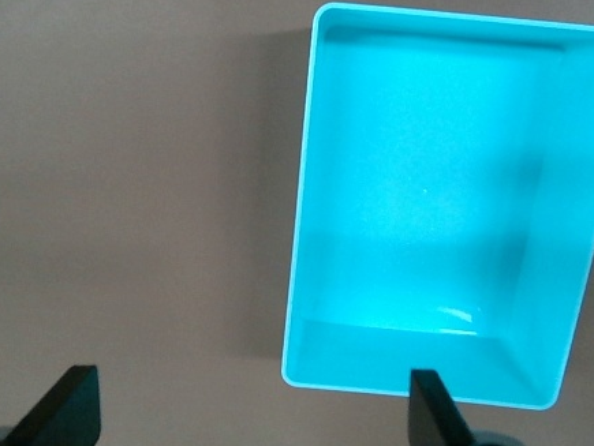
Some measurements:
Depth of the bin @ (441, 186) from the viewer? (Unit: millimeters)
470 mm
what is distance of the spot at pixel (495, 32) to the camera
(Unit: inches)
15.0 in
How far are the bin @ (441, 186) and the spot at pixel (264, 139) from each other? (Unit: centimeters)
16.3 cm
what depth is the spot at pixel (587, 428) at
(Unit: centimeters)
53.6 cm
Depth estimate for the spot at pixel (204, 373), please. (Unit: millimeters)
530 mm
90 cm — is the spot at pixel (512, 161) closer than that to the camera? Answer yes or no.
yes
